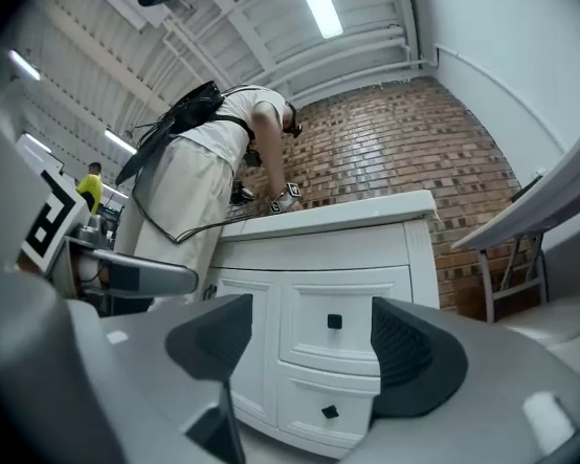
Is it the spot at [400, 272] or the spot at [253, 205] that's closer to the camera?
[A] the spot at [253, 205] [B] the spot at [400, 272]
B
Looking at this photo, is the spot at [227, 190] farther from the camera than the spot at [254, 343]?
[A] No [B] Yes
B
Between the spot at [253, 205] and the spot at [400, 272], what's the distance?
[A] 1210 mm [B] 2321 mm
A
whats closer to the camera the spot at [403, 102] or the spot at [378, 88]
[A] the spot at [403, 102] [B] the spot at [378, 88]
A
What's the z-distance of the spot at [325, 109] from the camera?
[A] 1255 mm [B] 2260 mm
A
